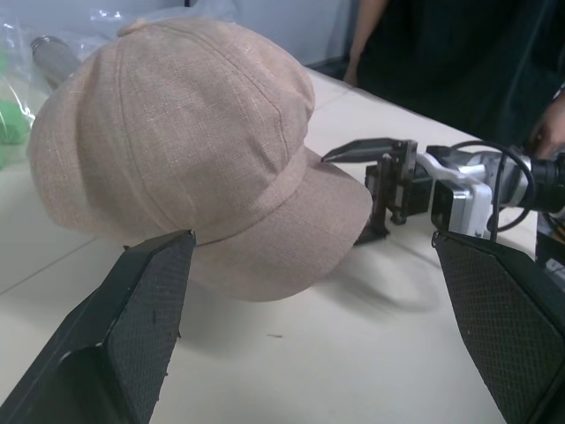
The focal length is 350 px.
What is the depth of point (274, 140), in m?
0.175
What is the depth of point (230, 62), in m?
0.163
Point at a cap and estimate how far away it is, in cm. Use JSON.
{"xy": [177, 132], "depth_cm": 15.7}
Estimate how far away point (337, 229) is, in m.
0.216
